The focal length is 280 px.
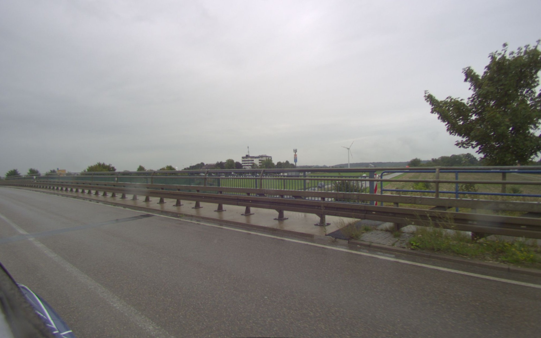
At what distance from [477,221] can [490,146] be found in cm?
842

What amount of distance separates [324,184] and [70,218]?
28.0ft

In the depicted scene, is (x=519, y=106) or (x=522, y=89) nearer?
(x=519, y=106)

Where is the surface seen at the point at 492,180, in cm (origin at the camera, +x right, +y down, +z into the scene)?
(386, 22, 481)

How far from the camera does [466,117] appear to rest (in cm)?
1123

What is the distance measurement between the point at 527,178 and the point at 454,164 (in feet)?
3.41

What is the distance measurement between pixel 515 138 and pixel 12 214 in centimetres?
1865

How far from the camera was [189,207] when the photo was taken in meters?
10.6

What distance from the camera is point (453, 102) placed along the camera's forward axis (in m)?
11.3

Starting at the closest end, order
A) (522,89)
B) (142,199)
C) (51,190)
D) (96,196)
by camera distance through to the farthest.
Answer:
(522,89), (142,199), (96,196), (51,190)

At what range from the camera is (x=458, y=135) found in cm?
1307

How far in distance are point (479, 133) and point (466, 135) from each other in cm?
143

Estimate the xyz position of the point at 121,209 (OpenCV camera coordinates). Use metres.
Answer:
(-5.78, 1.63, 11.25)

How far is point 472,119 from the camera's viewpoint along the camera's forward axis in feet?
37.1

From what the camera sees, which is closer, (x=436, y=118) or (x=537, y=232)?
(x=537, y=232)

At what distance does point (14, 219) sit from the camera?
30.4ft

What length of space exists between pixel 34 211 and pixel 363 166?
1258 centimetres

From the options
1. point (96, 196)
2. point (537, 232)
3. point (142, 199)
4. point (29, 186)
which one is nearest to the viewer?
point (537, 232)

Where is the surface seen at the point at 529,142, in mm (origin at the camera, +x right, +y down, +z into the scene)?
(9346, -893, 9995)

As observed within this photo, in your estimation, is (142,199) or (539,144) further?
(142,199)

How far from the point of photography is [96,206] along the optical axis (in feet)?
40.8

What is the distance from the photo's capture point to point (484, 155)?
11.1m

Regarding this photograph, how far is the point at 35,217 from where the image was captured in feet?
31.3
